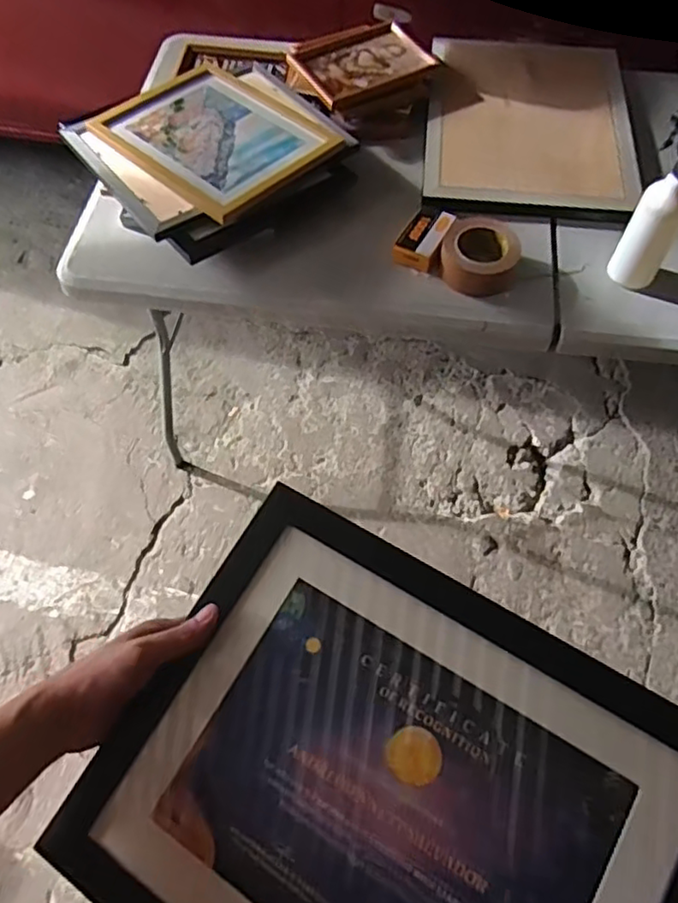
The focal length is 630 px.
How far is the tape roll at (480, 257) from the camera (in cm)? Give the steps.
Edges: (480, 216), (480, 298)
Real size ~ 12.5 cm
Apparent size = 298 - 216 = 82 px
Distance = focal length * real size / apparent size = 630 * 12.5 / 82 = 96.0 cm
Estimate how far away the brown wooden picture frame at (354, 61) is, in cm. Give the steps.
Edges: (308, 90), (429, 53)
Real size ~ 23.6 cm
Apparent size = sqrt((429 - 308)**2 + (90 - 53)**2) = 127 px
Distance = focal length * real size / apparent size = 630 * 23.6 / 127 = 117.1 cm
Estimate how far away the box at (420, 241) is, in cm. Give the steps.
Edges: (444, 211), (414, 270)
Real size ~ 10.4 cm
Apparent size = sqrt((444 - 414)**2 + (270 - 211)**2) = 66 px
Distance = focal length * real size / apparent size = 630 * 10.4 / 66 = 99.3 cm
